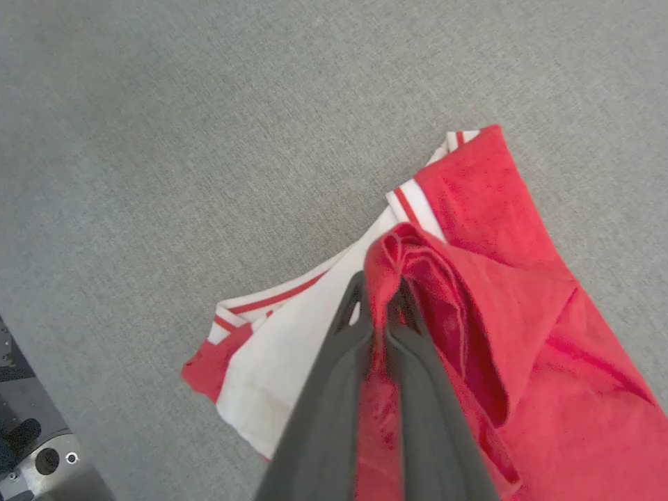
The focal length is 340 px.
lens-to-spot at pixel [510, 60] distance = 19 cm
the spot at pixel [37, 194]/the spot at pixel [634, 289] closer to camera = the spot at pixel [634, 289]
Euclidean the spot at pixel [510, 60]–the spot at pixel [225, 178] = 17 cm
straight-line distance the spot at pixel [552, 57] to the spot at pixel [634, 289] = 14 cm
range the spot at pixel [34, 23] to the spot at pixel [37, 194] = 11 cm
